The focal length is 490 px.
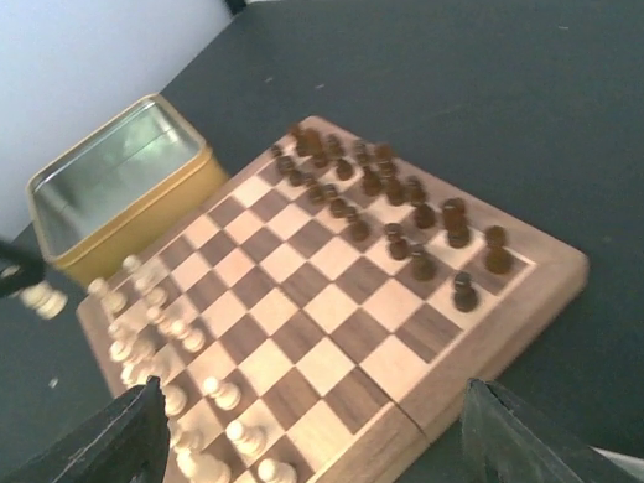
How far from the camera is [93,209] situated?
0.554m

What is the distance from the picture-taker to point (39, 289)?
0.300m

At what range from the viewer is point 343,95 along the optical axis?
0.526 metres

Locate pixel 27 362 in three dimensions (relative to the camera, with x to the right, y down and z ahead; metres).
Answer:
(-0.275, 0.113, 0.438)

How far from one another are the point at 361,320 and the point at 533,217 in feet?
0.478

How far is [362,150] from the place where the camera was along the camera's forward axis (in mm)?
354

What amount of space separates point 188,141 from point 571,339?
0.417 meters

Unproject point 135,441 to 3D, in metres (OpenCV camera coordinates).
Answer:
(-0.031, 0.033, 0.078)

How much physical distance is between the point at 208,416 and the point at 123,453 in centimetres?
25.3

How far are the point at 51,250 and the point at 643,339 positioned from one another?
1.532ft

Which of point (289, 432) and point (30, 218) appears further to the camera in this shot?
point (30, 218)

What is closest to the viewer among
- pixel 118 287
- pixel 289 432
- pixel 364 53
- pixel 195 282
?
pixel 289 432

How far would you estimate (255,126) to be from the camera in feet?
1.802

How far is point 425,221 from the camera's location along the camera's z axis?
0.340 metres

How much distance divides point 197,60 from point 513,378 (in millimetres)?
636

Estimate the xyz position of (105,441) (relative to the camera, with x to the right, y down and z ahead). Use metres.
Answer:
(-0.031, 0.029, 0.068)

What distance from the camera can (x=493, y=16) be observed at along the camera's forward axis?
522mm

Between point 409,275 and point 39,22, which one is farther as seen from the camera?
point 39,22

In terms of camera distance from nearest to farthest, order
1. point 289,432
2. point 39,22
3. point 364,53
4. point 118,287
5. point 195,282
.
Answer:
1. point 289,432
2. point 195,282
3. point 118,287
4. point 364,53
5. point 39,22

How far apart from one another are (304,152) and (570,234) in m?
0.225

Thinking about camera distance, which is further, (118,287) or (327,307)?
(118,287)

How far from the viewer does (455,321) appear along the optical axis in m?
0.294

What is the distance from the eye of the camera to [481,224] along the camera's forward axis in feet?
1.083
